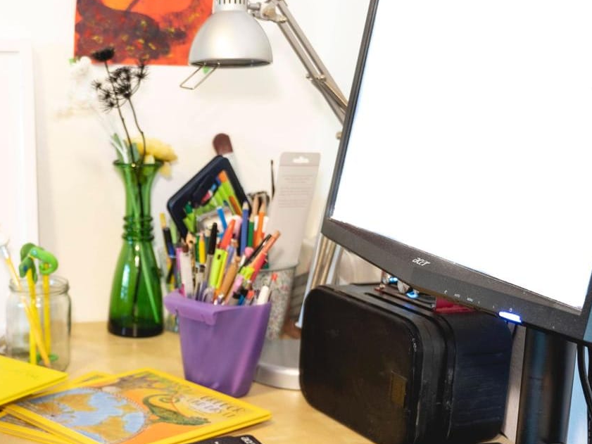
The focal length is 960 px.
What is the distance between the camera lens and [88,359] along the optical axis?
1384mm

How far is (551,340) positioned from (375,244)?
22cm

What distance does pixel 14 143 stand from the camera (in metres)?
1.49

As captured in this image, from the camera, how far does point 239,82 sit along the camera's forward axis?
5.37 ft

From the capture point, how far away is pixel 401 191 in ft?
3.33

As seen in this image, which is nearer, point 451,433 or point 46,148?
point 451,433

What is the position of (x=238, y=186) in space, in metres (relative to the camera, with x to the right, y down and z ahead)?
(-0.09, -0.06, 1.51)

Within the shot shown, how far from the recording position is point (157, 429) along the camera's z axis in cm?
110

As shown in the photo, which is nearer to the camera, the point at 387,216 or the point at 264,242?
the point at 387,216

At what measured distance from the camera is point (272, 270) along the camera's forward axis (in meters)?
1.38

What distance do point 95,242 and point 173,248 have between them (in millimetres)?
191

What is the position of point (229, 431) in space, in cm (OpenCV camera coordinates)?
(-8, 25, 114)

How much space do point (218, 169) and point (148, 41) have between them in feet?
0.84

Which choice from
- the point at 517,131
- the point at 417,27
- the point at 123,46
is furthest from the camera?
the point at 123,46

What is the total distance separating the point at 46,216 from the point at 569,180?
98 cm

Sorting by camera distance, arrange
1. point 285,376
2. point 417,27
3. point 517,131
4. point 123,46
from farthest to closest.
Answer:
point 123,46 > point 285,376 > point 417,27 > point 517,131

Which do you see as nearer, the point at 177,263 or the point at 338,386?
the point at 338,386

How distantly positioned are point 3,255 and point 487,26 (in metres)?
0.87

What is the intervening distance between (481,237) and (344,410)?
0.38m

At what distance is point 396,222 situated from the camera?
40.0 inches

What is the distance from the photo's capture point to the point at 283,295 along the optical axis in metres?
1.42

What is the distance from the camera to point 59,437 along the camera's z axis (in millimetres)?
1074

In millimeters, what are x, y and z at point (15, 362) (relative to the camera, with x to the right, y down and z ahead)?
(-382, 193, 1270)
